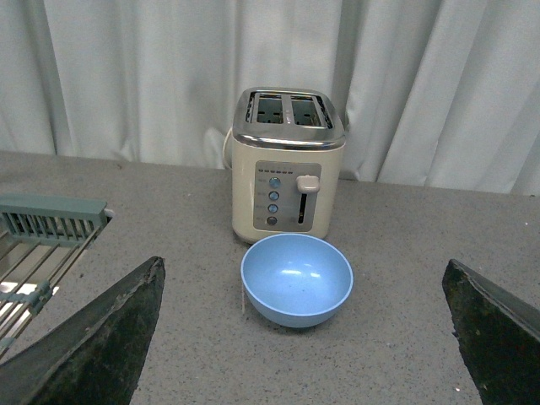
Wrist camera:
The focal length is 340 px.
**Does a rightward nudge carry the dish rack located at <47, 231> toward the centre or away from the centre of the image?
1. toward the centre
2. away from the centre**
1

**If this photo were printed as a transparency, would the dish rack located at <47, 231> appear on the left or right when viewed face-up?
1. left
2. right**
1

